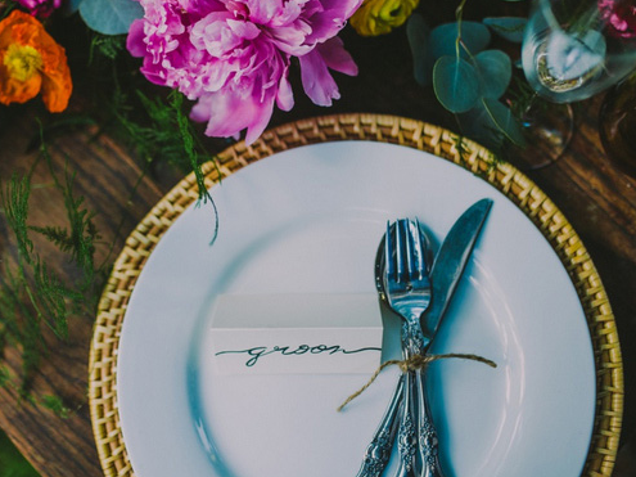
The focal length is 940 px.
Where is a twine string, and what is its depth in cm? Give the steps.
Location: (413, 367)
Edges: (338, 406), (490, 359)
Size in pixels = √((490 − 338)² + (406 − 359)²) = 159 px
Real size ≈ 9.0 cm
Depth = focal length × real size / size in pixels = 940 × 9.0 / 159 = 53.2 cm
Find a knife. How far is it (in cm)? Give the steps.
Location: (452, 262)
Edges: (424, 334), (485, 198)
Size in pixels = √((485 − 424)² + (334 − 198)²) = 149 px
Real size ≈ 8.6 cm
Depth = focal length × real size / size in pixels = 940 × 8.6 / 149 = 54.3 cm
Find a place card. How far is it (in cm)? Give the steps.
Location: (297, 333)
Edges: (211, 334), (382, 333)
Size in pixels = √((382 − 211)² + (334 − 333)²) = 171 px
Real size ≈ 9.7 cm
Depth = focal length × real size / size in pixels = 940 × 9.7 / 171 = 53.3 cm
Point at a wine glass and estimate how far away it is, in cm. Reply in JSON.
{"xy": [594, 25], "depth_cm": 51.2}
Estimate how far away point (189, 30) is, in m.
0.47
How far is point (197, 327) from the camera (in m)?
0.55
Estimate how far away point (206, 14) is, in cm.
46.9
